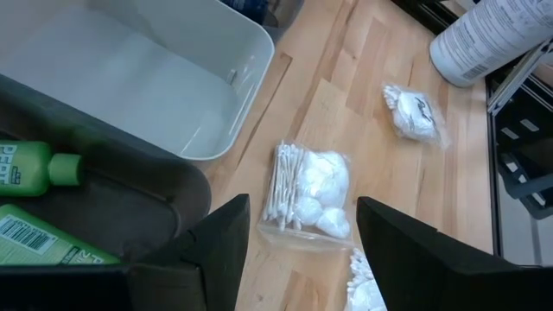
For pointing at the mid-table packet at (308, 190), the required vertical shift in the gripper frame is down.
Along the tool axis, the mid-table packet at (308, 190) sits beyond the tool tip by 14.7 cm.
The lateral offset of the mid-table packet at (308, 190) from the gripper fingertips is 1.7 cm right.
